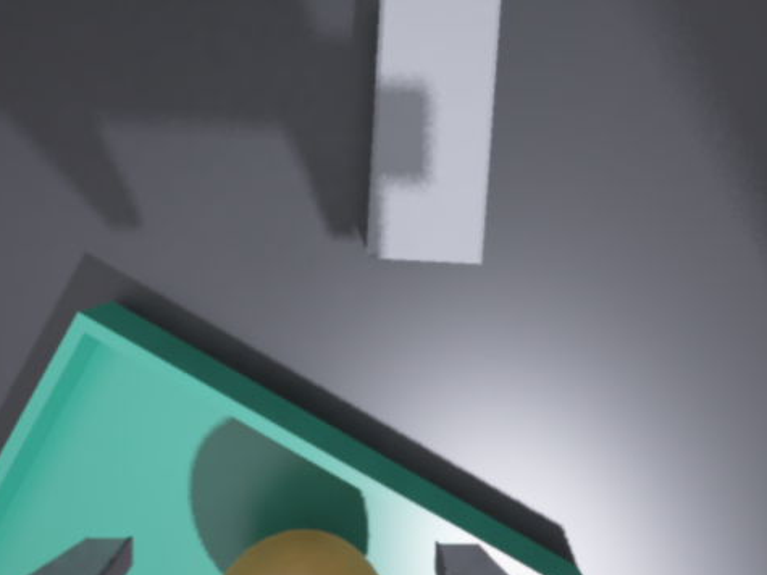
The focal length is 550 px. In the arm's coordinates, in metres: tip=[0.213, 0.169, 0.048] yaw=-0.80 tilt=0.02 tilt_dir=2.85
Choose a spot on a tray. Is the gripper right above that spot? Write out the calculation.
Tray: pixel (205, 495)
Going straight down, the gripper lands at: (321, 409)
Error right in the picture: about -0.036 m
Error up in the picture: about -0.027 m
Picture right, in the arm's axes = (cos(yaw), sin(yaw)) = (cos(-0.80), sin(-0.80)) = (0.697, -0.717)
Picture up, in the arm's axes = (-sin(yaw), cos(yaw)) = (0.717, 0.697)
Move = error right * picture right + error up * picture up = -0.036 * (0.697, -0.717) + (-0.027) * (0.717, 0.697) = (-0.044, 0.007) m
Target = tip + move = (0.213, 0.169) + (-0.044, 0.007) = (0.169, 0.176) m
Length of the move = sqrt((-0.044)^2 + 0.007^2) = 0.045 m
Lined up (within 0.02 m)? 0.045 >= 0.02, so no
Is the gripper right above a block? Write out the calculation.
Block: pixel (433, 117)
Going straight down, the gripper lands at: (321, 409)
Error right in the picture: about 0.031 m
Error up in the picture: about 0.086 m
Picture right, in the arm's axes = (cos(yaw), sin(yaw)) = (cos(-0.80), sin(-0.80)) = (0.697, -0.717)
Picture up, in the arm's axes = (-sin(yaw), cos(yaw)) = (0.717, 0.697)
Move = error right * picture right + error up * picture up = 0.031 * (0.697, -0.717) + 0.086 * (0.717, 0.697) = (0.083, 0.038) m
Target = tip + move = (0.213, 0.169) + (0.083, 0.038) = (0.296, 0.207) m
Length of the move = sqrt(0.083^2 + 0.038^2) = 0.091 m
Lined up (within 0.02 m)? 0.091 >= 0.02, so no
